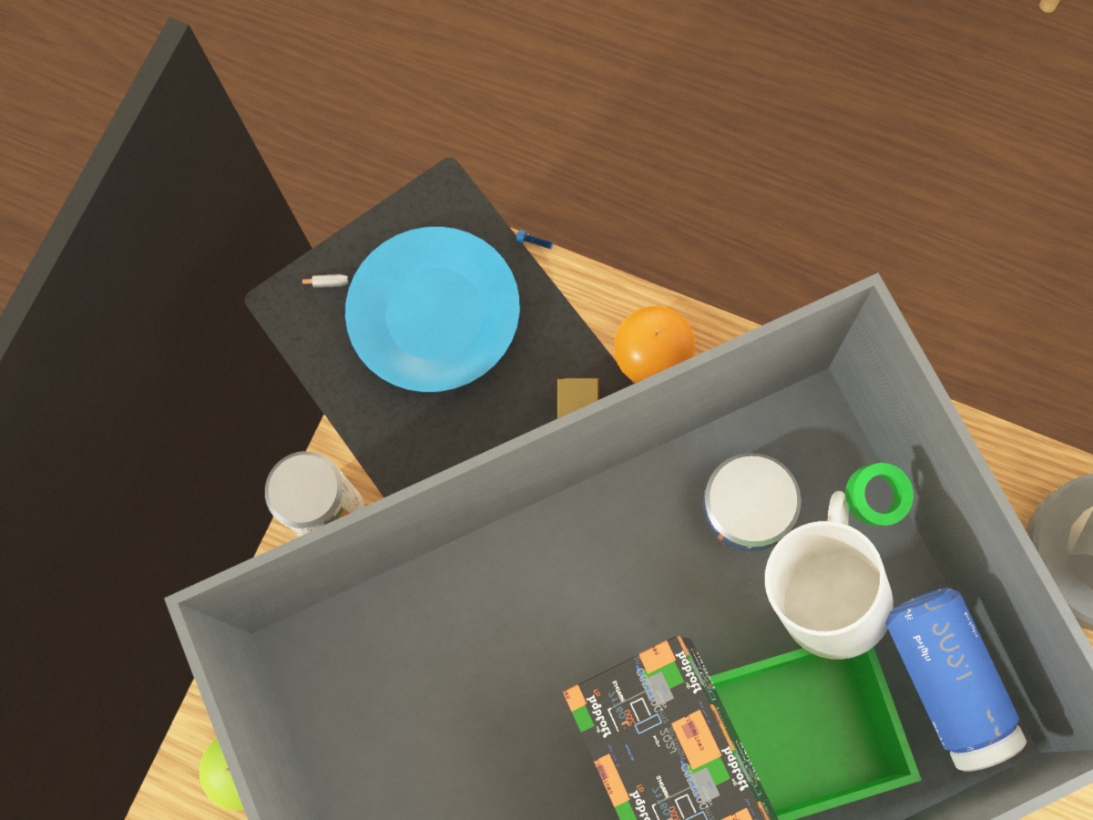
Q1. What is the distance between point (236, 58) and the bin at (817, 730), measured point to point? [cm] Use a full sentence.
A1. A string stretched from point (236, 58) to the bin at (817, 730) would measure 172.0 centimetres.

Q2. Okay, point (44, 117) versus the bin at (817, 730): which one's closer to the camera? Use a full sentence.
A2. Looking at point (44, 117) and the bin at (817, 730), the camera sits closer to the bin at (817, 730).

Q3. Does the gap between the lens and the bolt at (532, 240) exceed 300 centimetres? Write 1 for yes and 0 for no.
A3. 0

Q4. Determine whether point (236, 58) or the can at (751, 502) is closer to the camera. Use a full sentence.
A4. Checking point (236, 58) against the can at (751, 502), the one with less depth is the can at (751, 502).

Q5. Which is closer to where the photo was taken from, point (849, 269) or point (394, 365)? Use a full sentence.
A5. Out of point (849, 269) and point (394, 365), closest to the camera is point (394, 365).

Q6. Could you estimate how far the mug at (830, 586) is from the camera? [cm] Use a full sentence.
A6. Along the camera's viewing axis, the mug at (830, 586) is 111.1 centimetres out.

Q7. So how far is the can at (751, 502) from the mug at (830, 586)? [cm] Use a full sentence.
A7. A string stretched from the can at (751, 502) to the mug at (830, 586) would measure 10.8 centimetres.

